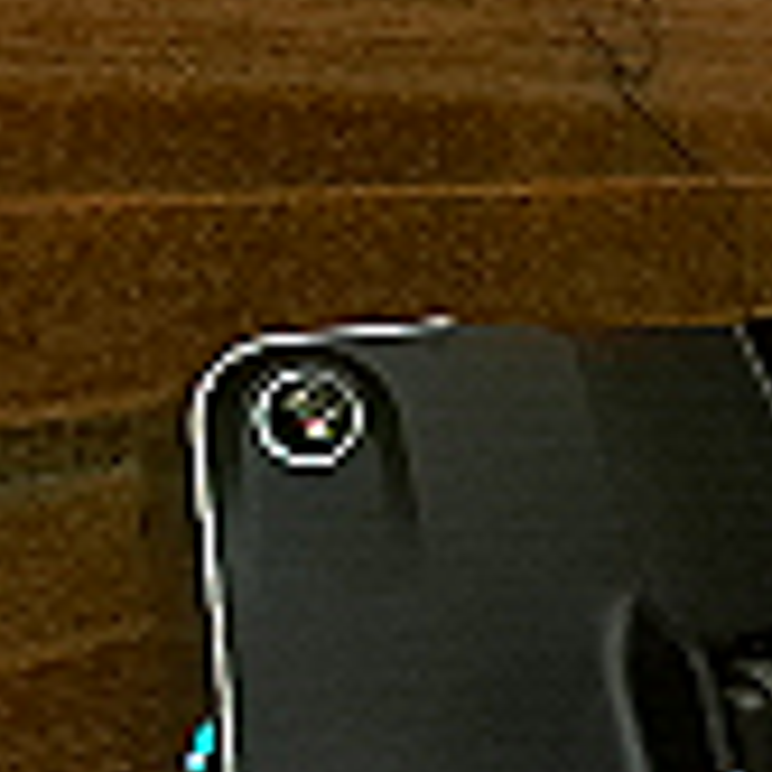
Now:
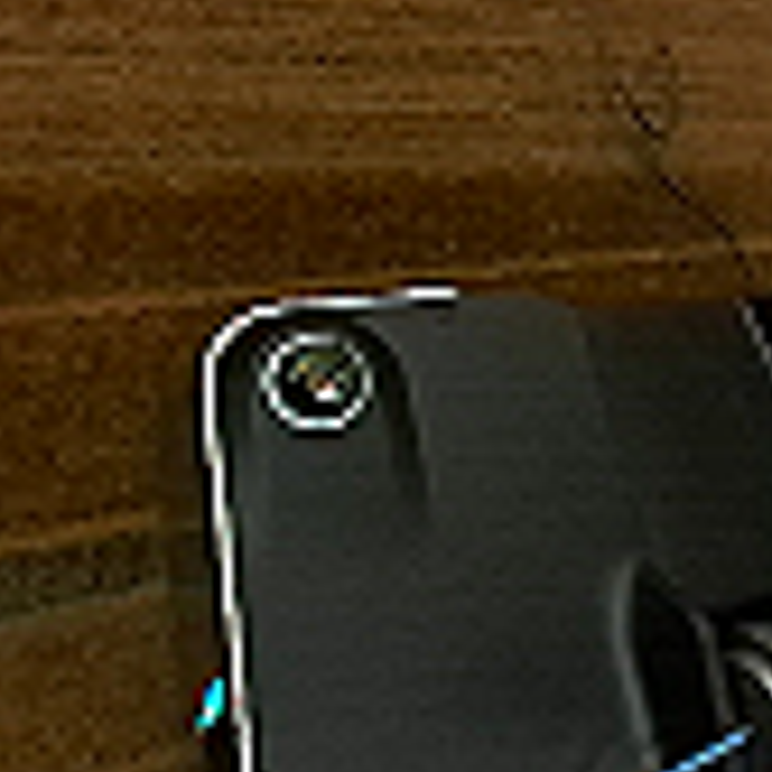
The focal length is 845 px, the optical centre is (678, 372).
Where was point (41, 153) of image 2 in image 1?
[30, 58]
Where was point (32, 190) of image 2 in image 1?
[20, 92]
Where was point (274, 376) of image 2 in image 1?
moved
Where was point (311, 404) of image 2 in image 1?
moved
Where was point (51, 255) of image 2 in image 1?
[39, 153]
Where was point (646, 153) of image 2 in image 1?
[626, 88]
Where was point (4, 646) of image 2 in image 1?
out of view
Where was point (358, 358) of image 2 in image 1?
moved
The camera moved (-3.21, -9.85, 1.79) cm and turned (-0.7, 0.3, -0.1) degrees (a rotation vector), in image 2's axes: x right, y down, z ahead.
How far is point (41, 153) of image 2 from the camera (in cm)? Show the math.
In image 1: (30, 58)
Lens distortion: small
Without the rotation = (30, 58) rotated by (0.7, -0.3, 0.1) degrees = (20, 44)
Parallax in y = 44 − 153 = -109 px
Pixels from centre = 44 − 372 = -328 px
Depth = (focal length × move down − pixels from centre × move ahead) / parallax = (845 × (-9.85) − (-328) × 1.79) / (-109) = (-8323.25 − (-587.12)) / (-109) = -7736.13 / (-109) = 71.0 cm
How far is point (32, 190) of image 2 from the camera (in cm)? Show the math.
In image 1: (20, 92)
Lens distortion: small
Without the rotation = (20, 92) rotated by (0.7, -0.3, 0.1) degrees = (11, 78)
Parallax in y = 78 − 190 = -112 px
Pixels from centre = 78 − 372 = -294 px
Depth = (focal length × move down − pixels from centre × move ahead) / parallax = (845 × (-9.85) − (-294) × 1.79) / (-112) = (-8323.25 − (-526.26)) / (-112) = -7796.99 / (-112) = 69.6 cm
